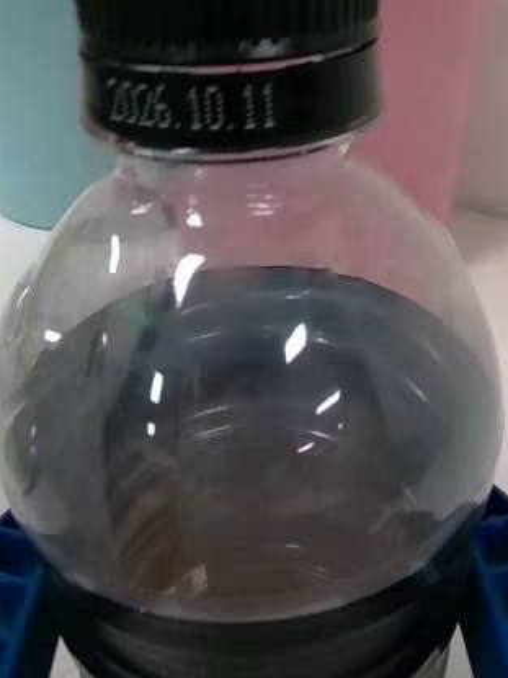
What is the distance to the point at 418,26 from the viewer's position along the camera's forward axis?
227 mm

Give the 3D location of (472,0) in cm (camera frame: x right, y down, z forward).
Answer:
(8.5, -13.1, 23.7)

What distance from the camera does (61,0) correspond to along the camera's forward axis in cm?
29.3

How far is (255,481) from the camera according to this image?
0.079 metres

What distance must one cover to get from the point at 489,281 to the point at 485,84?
0.387 feet

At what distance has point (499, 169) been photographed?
0.373m

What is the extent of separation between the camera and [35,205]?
0.367 m

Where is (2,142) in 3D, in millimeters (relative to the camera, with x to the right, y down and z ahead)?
(-141, -109, 349)

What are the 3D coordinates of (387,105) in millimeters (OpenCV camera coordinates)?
(52, -91, 242)

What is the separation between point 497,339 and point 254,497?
0.781ft

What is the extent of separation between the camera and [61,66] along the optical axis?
0.312 meters

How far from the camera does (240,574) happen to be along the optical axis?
8.1 cm

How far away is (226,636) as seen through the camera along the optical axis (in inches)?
3.26

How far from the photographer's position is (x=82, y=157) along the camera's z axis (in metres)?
0.344

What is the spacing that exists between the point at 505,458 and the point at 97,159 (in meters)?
0.252
